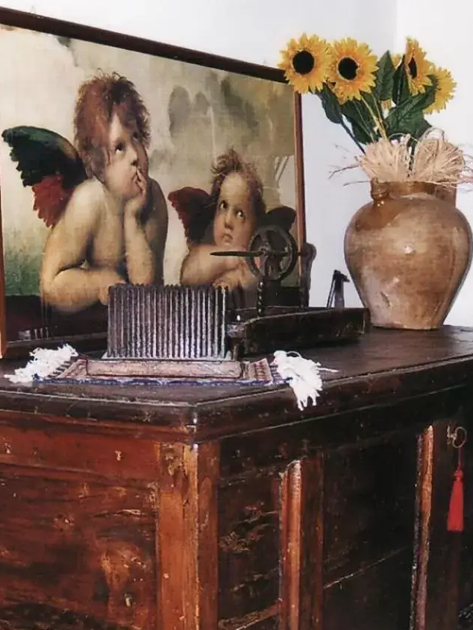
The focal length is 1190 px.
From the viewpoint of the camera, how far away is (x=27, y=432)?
5.36 ft

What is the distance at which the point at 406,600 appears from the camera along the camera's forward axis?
2.16 meters

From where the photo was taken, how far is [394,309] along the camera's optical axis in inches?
106

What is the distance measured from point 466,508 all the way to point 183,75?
1.02 metres

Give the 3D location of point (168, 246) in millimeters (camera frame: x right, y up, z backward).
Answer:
(-134, 135, -2336)

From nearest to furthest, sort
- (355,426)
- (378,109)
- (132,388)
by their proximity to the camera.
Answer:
(132,388) < (355,426) < (378,109)

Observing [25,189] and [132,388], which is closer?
[132,388]

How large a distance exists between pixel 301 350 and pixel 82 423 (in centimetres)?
68

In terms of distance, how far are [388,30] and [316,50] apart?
0.61m

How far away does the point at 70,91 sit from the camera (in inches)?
82.3

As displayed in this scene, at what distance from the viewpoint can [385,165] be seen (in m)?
2.74

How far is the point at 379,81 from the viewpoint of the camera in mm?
2917

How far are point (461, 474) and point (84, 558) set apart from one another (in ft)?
2.89

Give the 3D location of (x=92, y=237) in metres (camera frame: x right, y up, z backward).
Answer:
(-0.26, 0.14, -2.14)

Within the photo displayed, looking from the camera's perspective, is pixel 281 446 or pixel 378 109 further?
pixel 378 109

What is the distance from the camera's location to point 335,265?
9.92 ft

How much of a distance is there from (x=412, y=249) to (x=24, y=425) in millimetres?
1256

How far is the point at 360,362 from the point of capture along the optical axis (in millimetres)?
2044

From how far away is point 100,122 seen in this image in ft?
7.07

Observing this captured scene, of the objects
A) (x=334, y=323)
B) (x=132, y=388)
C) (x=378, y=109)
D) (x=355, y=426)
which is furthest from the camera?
(x=378, y=109)

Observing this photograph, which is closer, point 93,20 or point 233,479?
point 233,479

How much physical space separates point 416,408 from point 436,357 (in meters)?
0.13

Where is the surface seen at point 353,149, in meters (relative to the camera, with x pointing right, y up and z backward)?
(0.30, 0.43, -3.06)
